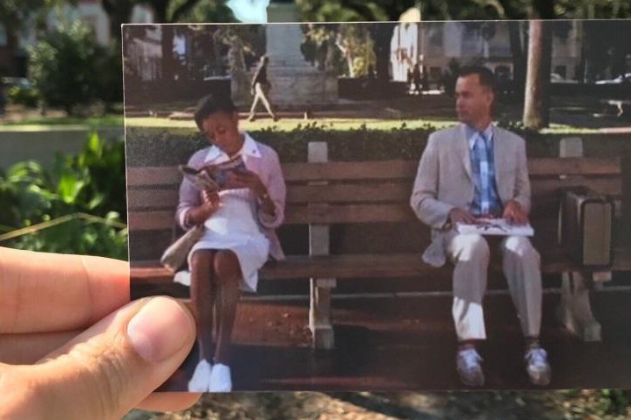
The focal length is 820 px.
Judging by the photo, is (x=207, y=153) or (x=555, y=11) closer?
(x=207, y=153)

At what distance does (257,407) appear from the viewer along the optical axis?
517 cm

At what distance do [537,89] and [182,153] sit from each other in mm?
703

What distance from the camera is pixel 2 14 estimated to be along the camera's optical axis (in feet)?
103

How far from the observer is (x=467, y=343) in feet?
5.45

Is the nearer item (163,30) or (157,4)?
(163,30)

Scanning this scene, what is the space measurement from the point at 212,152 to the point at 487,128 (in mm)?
537

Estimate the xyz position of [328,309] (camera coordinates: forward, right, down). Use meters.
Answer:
(1.65, 0.03, 0.20)

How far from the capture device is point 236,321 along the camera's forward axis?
1.65 meters

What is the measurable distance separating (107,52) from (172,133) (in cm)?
2467

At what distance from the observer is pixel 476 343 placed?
166 centimetres

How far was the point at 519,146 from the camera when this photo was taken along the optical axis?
5.38ft

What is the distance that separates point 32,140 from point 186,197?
915cm

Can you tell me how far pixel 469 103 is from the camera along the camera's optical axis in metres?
1.63

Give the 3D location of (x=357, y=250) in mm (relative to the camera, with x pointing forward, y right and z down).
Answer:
(1641, 82, 80)

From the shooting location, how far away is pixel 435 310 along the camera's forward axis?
1.65 metres

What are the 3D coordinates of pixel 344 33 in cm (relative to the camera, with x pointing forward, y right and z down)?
(161, 6, -34)

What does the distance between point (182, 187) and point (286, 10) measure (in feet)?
38.2

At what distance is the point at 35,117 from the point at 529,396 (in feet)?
75.9

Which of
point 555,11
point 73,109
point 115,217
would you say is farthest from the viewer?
point 73,109

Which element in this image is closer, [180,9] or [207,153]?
[207,153]

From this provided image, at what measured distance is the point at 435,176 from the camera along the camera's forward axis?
1623mm

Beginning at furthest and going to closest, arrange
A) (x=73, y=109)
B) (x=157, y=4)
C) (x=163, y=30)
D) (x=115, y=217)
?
1. (x=157, y=4)
2. (x=73, y=109)
3. (x=115, y=217)
4. (x=163, y=30)
